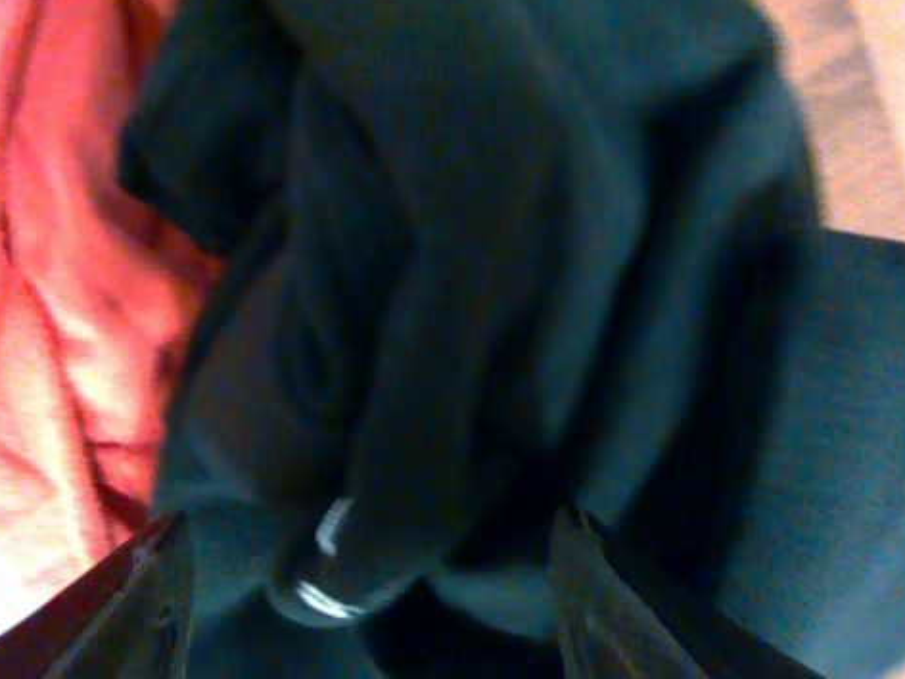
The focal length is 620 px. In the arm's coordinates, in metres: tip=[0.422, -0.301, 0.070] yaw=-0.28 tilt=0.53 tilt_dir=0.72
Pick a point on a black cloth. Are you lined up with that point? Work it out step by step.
Black cloth: at (486, 171)
Going straight down, the gripper lands at: (366, 559)
Offset right in the picture ≈ 0.011 m
Offset up in the picture ≈ 0.055 m
Picture right, in the arm's axes = (cos(yaw), sin(yaw)) = (cos(-0.28), sin(-0.28)) = (0.961, -0.276)
Picture up, in the arm's axes = (-sin(yaw), cos(yaw)) = (0.276, 0.961)
Move = offset right × picture right + offset up × picture up = 0.011 × (0.961, -0.276) + 0.055 × (0.276, 0.961) = (0.026, 0.050) m
Goal = tip + move = (0.422, -0.301) + (0.026, 0.050) = (0.448, -0.251) m
Distance to move = √(0.026² + 0.050²) = 0.056 m
Lined up (within 0.02 m)? 0.056 ≥ 0.02, so no
